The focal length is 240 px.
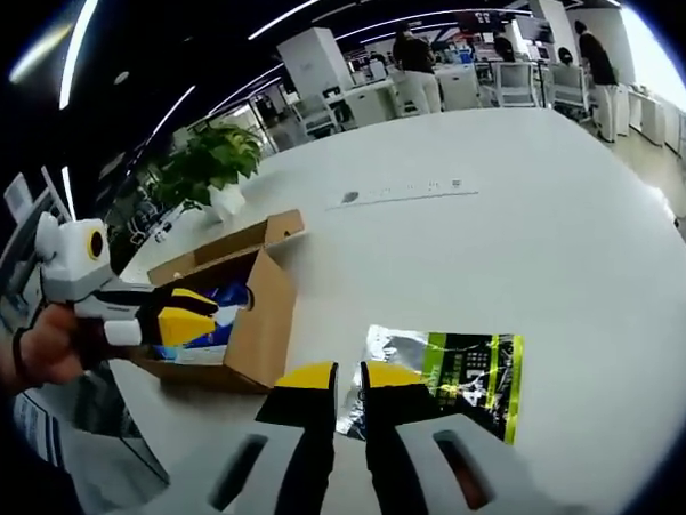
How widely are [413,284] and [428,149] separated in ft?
1.357

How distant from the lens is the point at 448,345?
20.6 centimetres

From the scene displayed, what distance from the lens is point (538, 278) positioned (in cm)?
20.8

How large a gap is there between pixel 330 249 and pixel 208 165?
46.5cm

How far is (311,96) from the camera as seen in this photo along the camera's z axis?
2664 mm

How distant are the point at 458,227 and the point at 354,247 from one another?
0.520ft

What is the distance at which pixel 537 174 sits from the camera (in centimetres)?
32.2

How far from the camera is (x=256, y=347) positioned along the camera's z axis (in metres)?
0.222

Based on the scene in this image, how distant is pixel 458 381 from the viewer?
17.5 centimetres

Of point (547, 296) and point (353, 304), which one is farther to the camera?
point (353, 304)

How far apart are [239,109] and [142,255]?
5544 millimetres

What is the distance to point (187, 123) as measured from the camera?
4.561 m

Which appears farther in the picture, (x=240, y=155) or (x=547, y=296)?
(x=240, y=155)

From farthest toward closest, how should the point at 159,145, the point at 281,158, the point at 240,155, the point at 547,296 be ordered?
the point at 159,145 > the point at 281,158 > the point at 240,155 > the point at 547,296

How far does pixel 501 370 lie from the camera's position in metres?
0.163

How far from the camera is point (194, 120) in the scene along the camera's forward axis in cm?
461.2

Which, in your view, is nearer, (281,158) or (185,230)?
(185,230)

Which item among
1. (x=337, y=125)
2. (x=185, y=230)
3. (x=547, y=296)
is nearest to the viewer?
(x=547, y=296)

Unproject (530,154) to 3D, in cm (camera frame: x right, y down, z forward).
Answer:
(40.5, -22.4, 36.9)

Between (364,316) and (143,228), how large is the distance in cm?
615.8

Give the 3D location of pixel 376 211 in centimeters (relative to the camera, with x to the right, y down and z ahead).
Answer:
(5.8, -8.0, 41.6)

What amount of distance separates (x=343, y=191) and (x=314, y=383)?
478 millimetres

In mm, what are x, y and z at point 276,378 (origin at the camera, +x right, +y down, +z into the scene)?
(-73, 133, 234)
